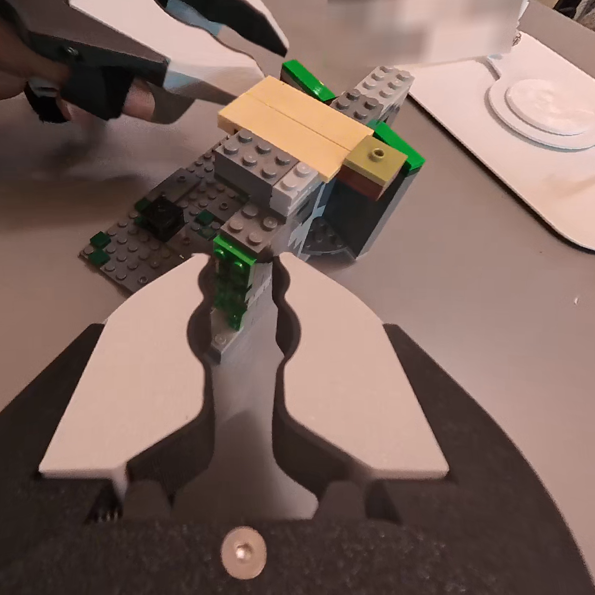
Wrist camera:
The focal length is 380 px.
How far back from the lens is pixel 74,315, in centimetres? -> 17.4 cm.
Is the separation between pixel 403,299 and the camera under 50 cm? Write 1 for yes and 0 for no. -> 1
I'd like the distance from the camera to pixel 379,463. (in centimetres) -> 6.8 cm.
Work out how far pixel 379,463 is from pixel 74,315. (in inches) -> 6.5 in.
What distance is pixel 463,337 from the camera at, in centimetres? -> 21.2 cm.
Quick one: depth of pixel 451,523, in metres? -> 0.061 m.
